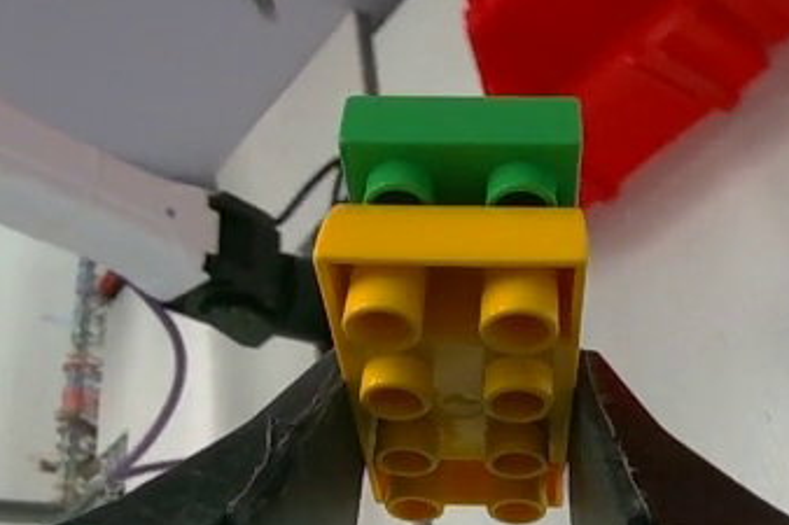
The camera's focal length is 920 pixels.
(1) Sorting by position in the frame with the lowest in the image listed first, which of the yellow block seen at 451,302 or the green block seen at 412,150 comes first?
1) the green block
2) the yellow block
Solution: 2
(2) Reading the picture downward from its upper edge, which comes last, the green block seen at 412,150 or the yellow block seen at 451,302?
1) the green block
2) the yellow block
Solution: 2
